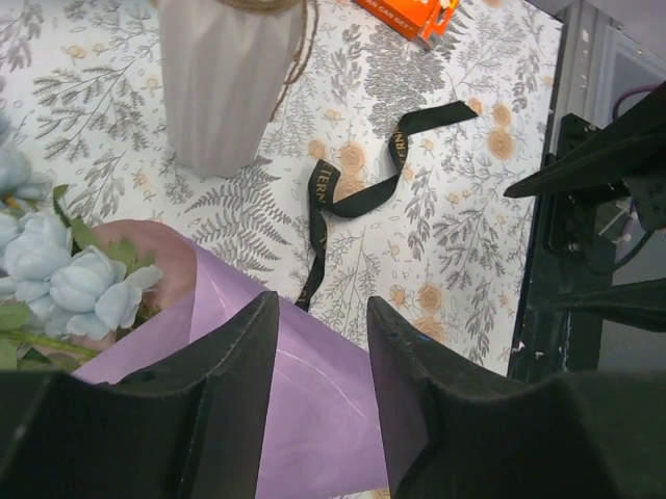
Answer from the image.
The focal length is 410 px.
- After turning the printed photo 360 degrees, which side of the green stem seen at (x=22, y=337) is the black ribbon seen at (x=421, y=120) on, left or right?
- right
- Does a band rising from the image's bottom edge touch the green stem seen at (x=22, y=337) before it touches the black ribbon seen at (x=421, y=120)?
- yes
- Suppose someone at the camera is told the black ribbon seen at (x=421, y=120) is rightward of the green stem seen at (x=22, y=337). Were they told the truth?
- yes
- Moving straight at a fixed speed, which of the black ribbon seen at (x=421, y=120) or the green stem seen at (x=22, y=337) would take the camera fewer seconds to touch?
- the green stem
